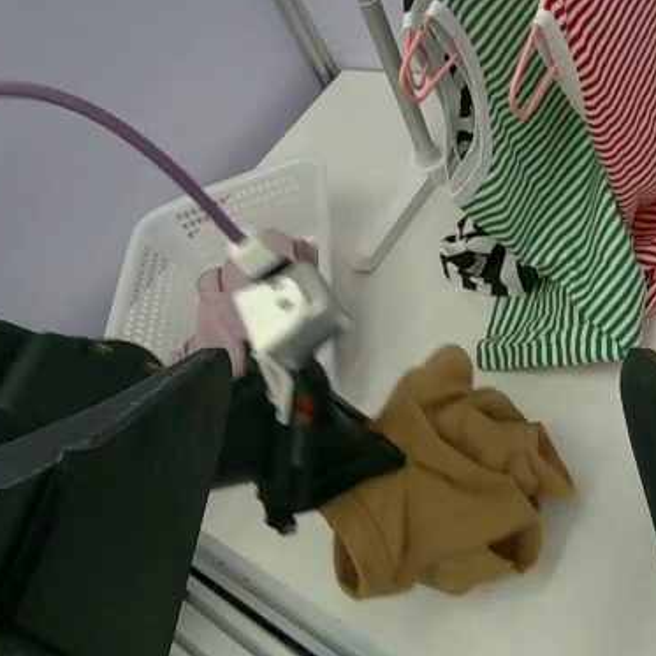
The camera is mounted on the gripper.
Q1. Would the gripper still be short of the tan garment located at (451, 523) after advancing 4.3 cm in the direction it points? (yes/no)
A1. Yes

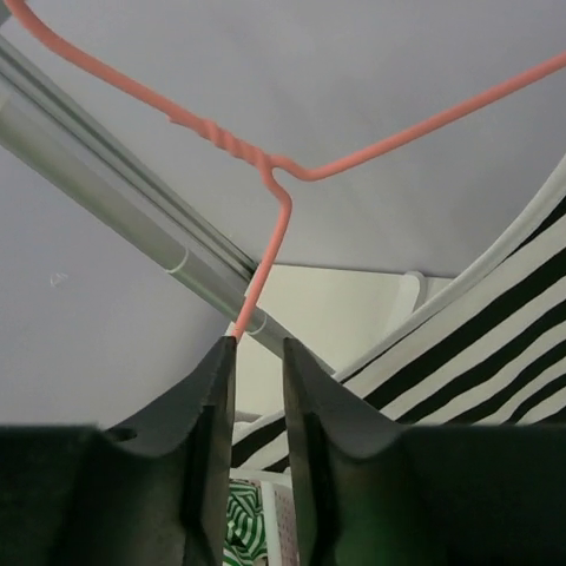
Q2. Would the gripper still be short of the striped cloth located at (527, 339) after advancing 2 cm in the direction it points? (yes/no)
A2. Yes

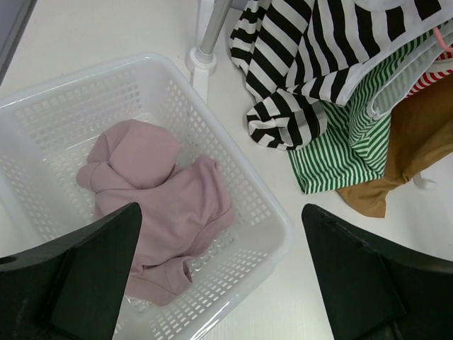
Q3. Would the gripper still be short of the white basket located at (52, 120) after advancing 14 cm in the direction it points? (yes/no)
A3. Yes

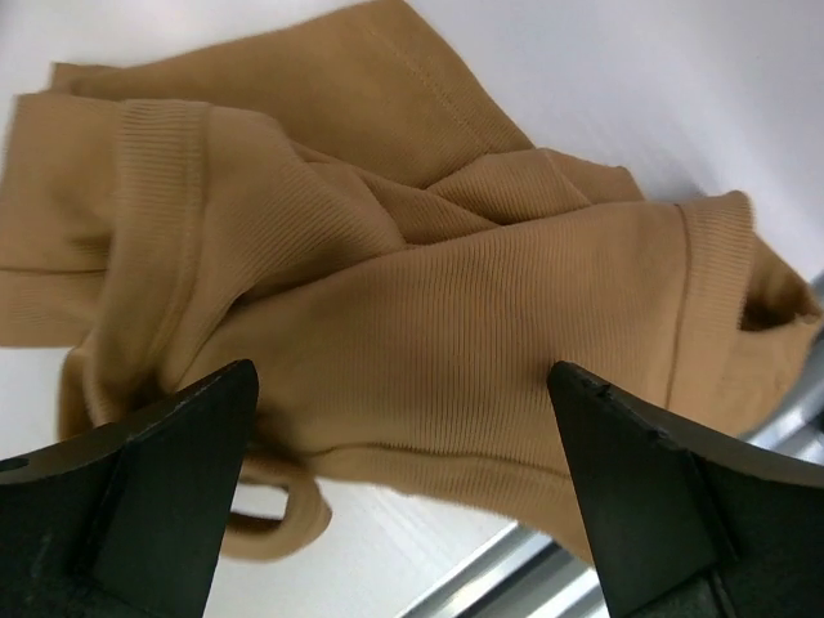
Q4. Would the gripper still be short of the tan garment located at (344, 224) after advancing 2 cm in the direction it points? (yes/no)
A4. Yes

